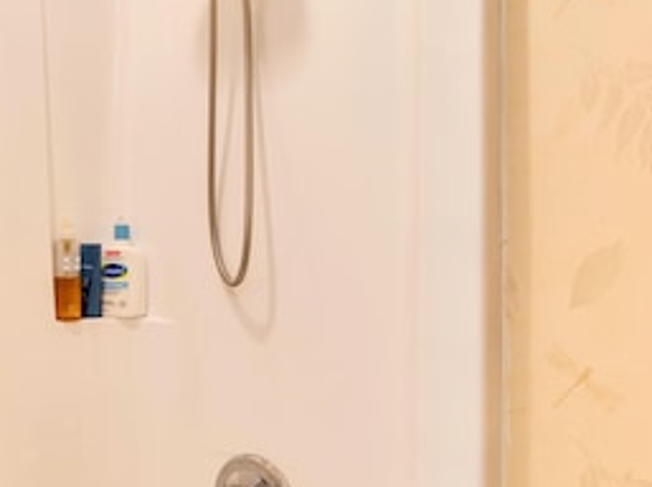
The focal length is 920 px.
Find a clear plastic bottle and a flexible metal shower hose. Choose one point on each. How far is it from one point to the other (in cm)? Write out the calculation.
Clear plastic bottle: pixel (67, 275), depth ≈ 163.2 cm
Flexible metal shower hose: pixel (247, 117), depth ≈ 153.5 cm
Gap in the image plane ≈ 41.2 cm
Depth gap = 163.2 − 153.5 = 9.7 cm
Total distance = √(gap in the image plane² + depth gap²) = √(41.2² + 9.7²) = 42.3 cm
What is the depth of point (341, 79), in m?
1.426
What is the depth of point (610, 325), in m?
1.172
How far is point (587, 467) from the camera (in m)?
1.180
